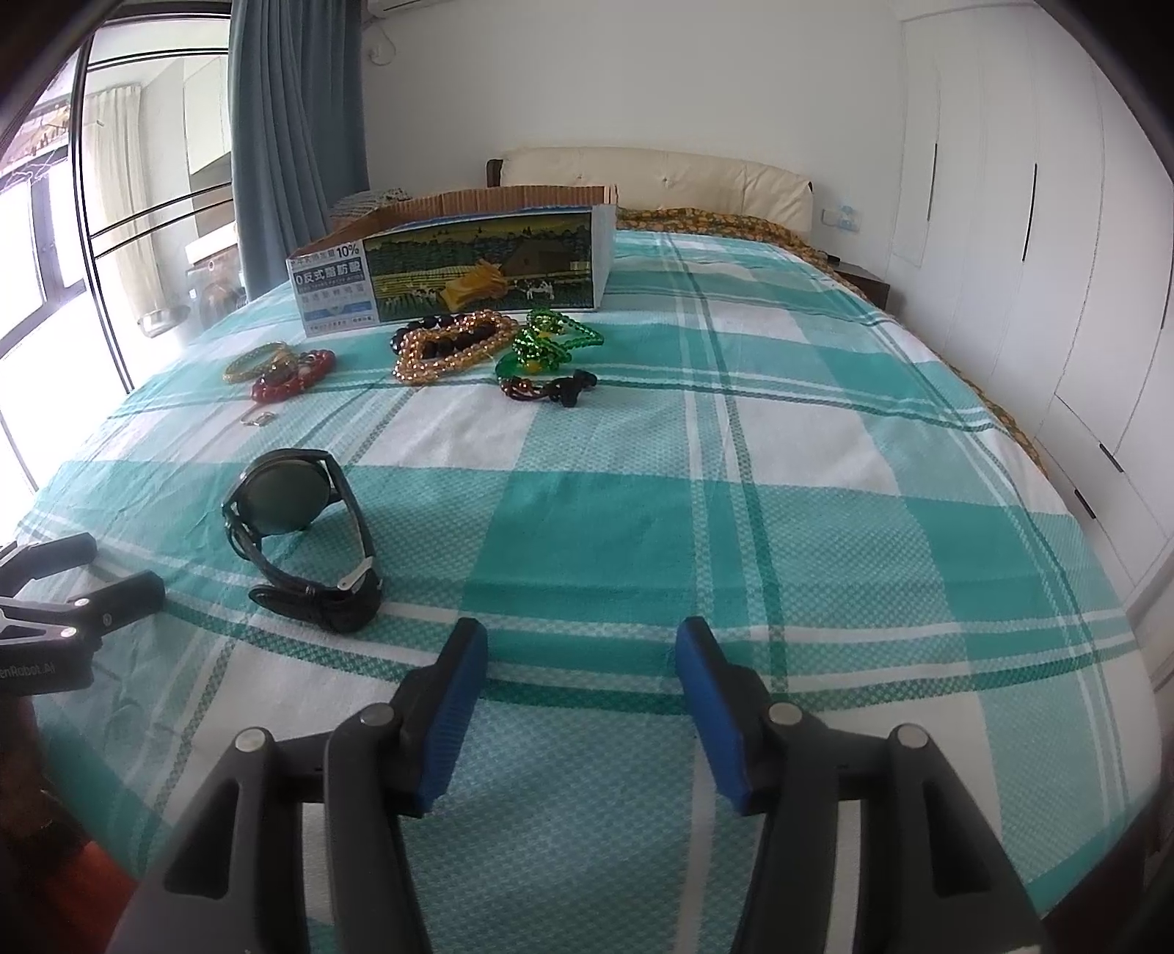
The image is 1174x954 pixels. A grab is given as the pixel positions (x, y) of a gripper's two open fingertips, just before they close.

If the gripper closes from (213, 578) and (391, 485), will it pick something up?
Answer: Yes

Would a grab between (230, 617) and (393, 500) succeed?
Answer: Yes

